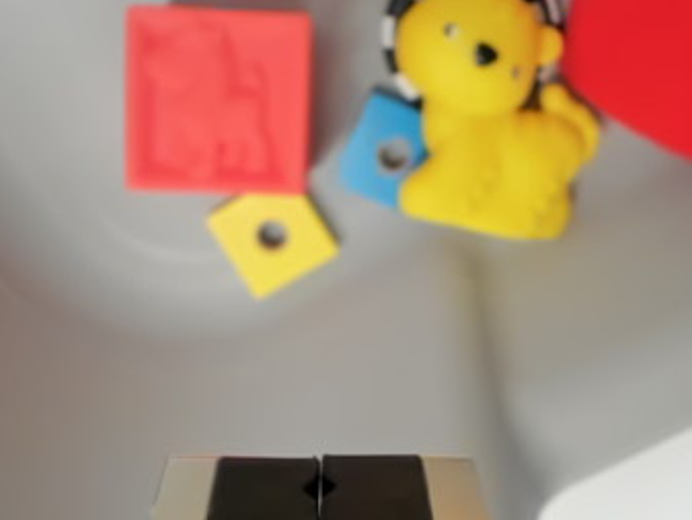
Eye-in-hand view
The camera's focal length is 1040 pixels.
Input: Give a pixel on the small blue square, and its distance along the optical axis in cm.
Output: (382,149), 36.7 cm
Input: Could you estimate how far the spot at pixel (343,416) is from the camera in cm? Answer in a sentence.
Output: From where the picture was taken, the spot at pixel (343,416) is about 34.1 cm away.
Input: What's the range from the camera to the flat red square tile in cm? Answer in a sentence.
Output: Looking through the camera, the flat red square tile is about 31.1 cm away.
